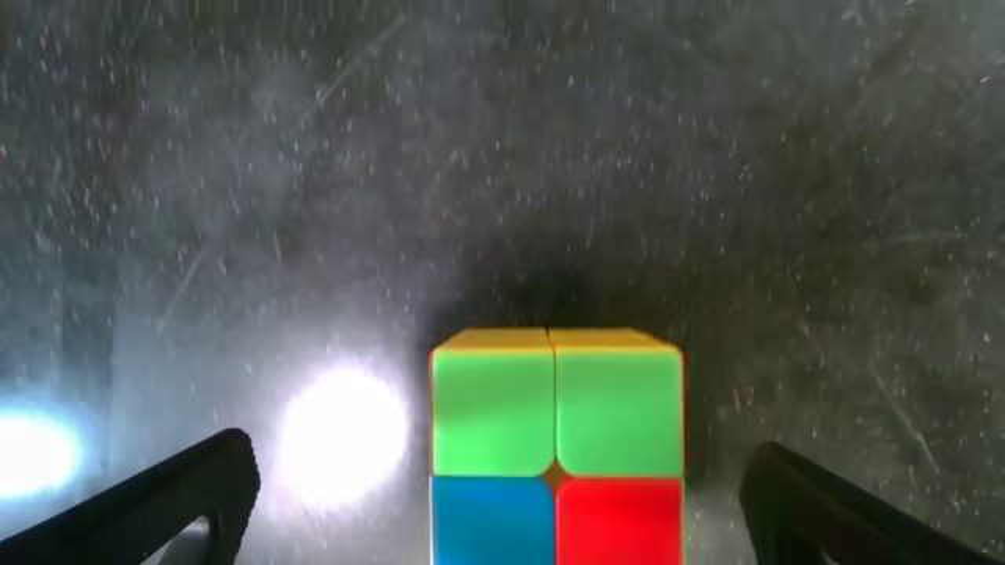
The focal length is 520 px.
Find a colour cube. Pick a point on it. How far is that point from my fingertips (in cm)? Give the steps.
Where the fingertips would meet: pixel (501, 445), depth ~ 9.9 cm
Colour cube: pixel (556, 484), depth ~ 9.7 cm
Forward = object depth - fingertip depth = 9.7 - 9.9 = -0.2 cm
Right of the fingertips ~ 1.0 cm
Down from the fingertips ~ 0.7 cm
Distance = sqrt(forward**2 + right**2 + down**2) = sqrt((-0.2)**2 + 1.0**2 + 0.7**2) = 1.2 cm
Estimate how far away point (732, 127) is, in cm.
14.8
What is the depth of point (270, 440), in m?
0.158
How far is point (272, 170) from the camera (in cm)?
16.0
